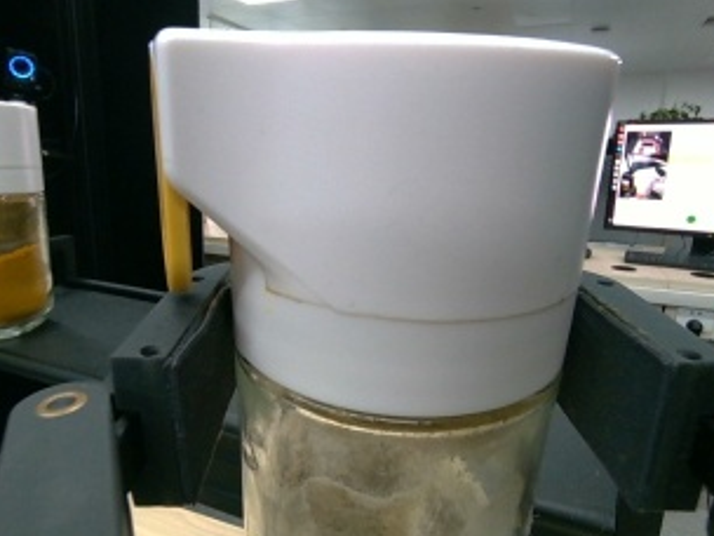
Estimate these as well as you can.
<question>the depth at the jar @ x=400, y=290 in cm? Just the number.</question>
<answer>6.0</answer>
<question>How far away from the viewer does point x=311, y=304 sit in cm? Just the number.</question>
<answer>6.4</answer>
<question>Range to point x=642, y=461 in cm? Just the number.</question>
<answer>7.5</answer>
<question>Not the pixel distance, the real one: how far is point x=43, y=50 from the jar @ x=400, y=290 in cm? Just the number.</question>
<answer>156.5</answer>
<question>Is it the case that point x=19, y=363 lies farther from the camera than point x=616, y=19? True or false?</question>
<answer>false</answer>
